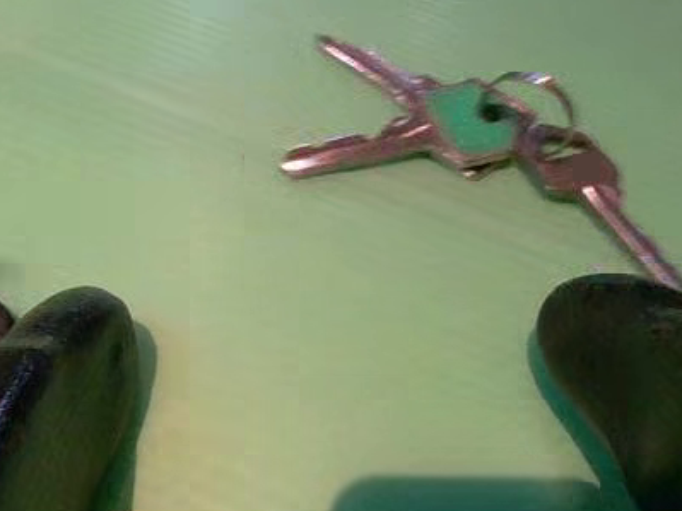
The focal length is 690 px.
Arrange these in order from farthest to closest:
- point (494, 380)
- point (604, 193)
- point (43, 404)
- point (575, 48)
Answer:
point (575, 48)
point (604, 193)
point (494, 380)
point (43, 404)

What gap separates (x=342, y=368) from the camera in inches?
4.31

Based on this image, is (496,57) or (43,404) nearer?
(43,404)

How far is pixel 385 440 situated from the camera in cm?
10.3

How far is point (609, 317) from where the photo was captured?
0.092 meters

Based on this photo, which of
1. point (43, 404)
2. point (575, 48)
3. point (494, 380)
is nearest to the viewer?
point (43, 404)

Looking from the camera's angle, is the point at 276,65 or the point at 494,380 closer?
the point at 494,380

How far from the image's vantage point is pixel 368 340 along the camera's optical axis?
0.372 feet

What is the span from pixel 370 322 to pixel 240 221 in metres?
0.030

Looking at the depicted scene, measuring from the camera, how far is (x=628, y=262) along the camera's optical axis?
13.4cm

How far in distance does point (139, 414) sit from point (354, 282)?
0.042 metres

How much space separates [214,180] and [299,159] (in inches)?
0.67

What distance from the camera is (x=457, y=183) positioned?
13.9cm

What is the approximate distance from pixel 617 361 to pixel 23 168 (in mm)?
105

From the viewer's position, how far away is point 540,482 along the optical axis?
0.342 feet

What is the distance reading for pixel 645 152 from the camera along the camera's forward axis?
0.153m

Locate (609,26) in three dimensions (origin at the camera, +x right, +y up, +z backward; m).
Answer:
(0.070, 0.060, -0.184)

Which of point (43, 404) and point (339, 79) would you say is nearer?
point (43, 404)

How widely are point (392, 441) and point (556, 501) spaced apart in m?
0.025

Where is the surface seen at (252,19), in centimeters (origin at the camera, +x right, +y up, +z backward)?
(-2.1, 5.6, -16.3)

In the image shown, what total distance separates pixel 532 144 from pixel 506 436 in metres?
0.066

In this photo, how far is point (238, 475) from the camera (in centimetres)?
9.7

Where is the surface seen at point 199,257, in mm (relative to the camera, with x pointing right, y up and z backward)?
(-25, 0, -119)
